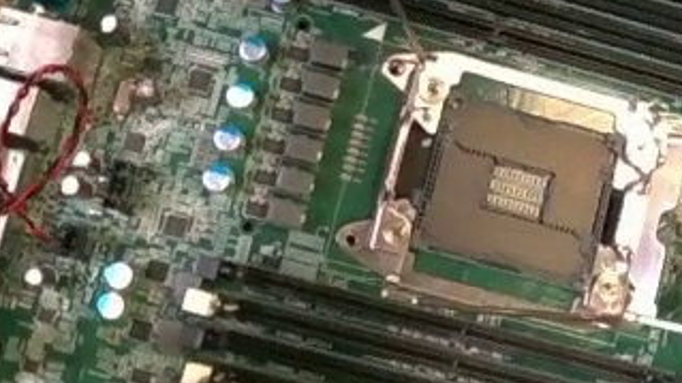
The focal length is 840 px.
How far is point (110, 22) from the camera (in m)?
0.252
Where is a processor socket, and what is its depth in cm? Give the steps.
Pixel: (507, 187)
Opposite edges: (390, 159), (653, 228)
Size in pixels = √((653 − 390)² + (228 − 159)²) = 272 px
Physical size ≈ 8.5 cm
Distance from the camera = focal length × physical size / size in pixels = 840 × 8.5 / 272 = 26.2 cm
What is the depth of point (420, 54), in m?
0.261
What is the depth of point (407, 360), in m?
0.260
